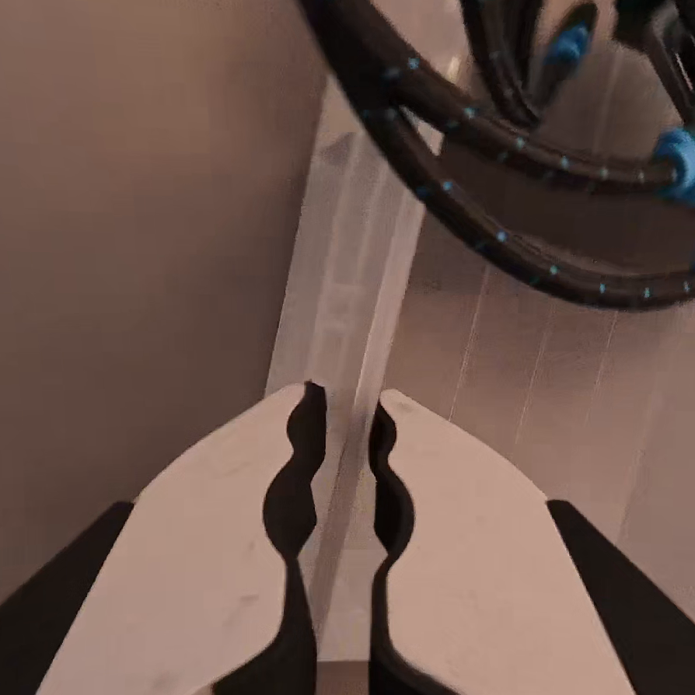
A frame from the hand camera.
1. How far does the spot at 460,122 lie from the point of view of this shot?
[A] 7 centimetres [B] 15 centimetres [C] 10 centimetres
C
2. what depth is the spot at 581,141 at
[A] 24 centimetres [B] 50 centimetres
A
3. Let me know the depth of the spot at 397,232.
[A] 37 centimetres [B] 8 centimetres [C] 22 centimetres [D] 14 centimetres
D
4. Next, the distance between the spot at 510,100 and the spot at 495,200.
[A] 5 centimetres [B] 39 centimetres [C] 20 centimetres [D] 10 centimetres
D
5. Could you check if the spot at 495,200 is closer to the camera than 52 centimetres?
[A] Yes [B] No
A
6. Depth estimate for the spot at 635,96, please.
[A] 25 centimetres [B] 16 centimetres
A
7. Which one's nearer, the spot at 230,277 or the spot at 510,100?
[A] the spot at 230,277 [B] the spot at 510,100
B
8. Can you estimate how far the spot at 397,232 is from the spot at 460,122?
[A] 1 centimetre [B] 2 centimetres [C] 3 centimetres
C
